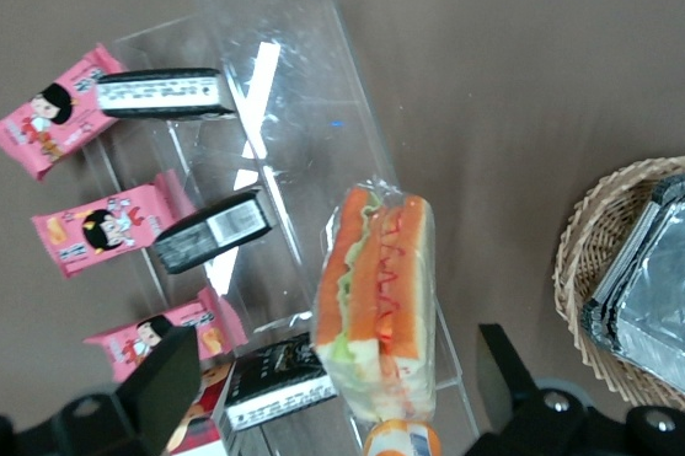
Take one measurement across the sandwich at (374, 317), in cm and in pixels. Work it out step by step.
Actual size ≈ 13.4 cm
Opposite edges: (374, 193), (374, 420)
Size in pixels = 420 - 193 = 227 px
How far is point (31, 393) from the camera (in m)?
0.458
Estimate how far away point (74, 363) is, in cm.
45.6
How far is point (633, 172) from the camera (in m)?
0.397
